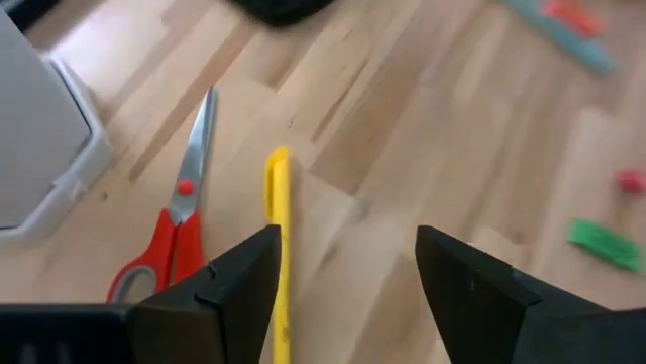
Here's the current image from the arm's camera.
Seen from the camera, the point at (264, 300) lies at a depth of 8.4 centimetres.
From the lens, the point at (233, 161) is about 22.3 centimetres away.
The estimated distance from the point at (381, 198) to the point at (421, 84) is 10.1 centimetres.
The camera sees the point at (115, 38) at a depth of 24.2 centimetres.
